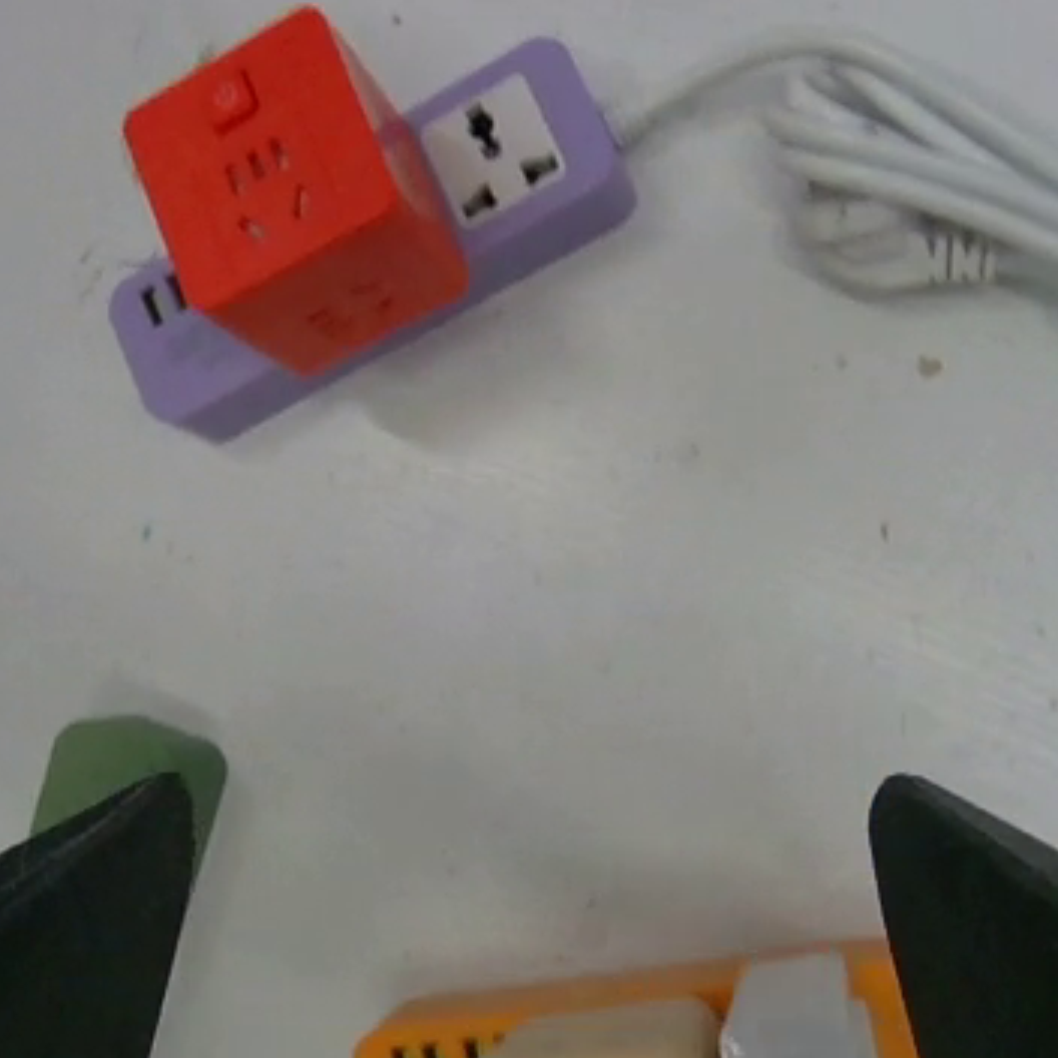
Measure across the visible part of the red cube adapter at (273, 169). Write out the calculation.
Actual size ≈ 7.8 cm
Opposite edges: (217, 59), (364, 345)
Size in pixels = √((364 − 217)² + (345 − 59)²) = 322 px
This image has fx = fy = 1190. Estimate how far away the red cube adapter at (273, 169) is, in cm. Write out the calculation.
Depth = focal length × actual size ÷ size in pixels = 1190 × 7.8 ÷ 322 = 28.8 cm
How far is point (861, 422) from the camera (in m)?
0.336
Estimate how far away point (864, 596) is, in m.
0.335
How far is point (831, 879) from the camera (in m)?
0.335
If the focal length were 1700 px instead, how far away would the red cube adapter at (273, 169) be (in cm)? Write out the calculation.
Depth = focal length × actual size ÷ size in pixels = 1700 × 7.8 ÷ 322 = 41.2 cm
